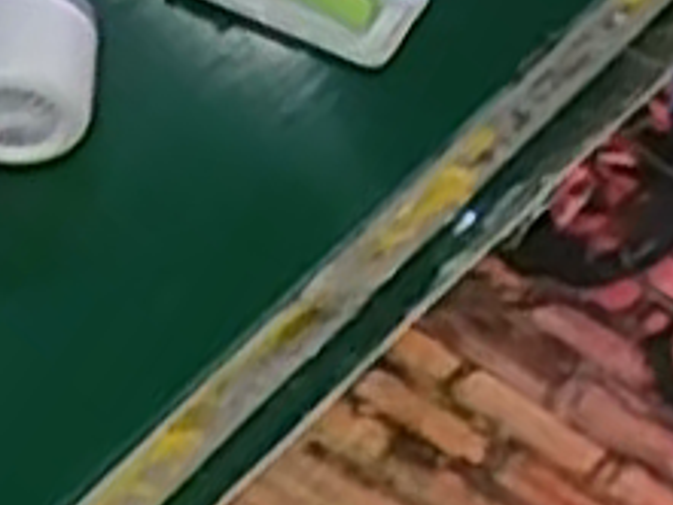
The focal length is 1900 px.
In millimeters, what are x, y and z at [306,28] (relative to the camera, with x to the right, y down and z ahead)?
(-12, -92, 774)

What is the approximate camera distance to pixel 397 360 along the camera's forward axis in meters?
0.67

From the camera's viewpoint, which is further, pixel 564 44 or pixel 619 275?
pixel 564 44

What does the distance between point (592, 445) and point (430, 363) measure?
0.06 metres

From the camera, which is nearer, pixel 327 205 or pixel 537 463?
pixel 537 463

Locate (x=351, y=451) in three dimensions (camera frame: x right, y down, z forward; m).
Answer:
(0.005, 0.068, 0.646)

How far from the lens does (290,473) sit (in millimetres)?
640

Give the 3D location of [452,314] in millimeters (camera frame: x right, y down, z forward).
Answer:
(42, 22, 685)

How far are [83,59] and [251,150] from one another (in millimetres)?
82

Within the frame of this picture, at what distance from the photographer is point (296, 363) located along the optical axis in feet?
2.22

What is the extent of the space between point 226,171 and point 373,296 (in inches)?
3.84

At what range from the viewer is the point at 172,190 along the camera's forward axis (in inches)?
29.51

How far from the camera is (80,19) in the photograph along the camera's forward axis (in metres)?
0.71

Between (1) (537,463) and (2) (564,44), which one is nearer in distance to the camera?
(1) (537,463)

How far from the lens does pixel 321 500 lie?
2.083ft

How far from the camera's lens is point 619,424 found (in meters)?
0.66

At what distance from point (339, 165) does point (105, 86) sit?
0.10m

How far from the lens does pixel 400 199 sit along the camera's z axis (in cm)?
72.8

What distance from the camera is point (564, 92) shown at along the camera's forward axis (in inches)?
29.71

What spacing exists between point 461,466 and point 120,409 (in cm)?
16.8

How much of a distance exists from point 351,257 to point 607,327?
0.10 meters
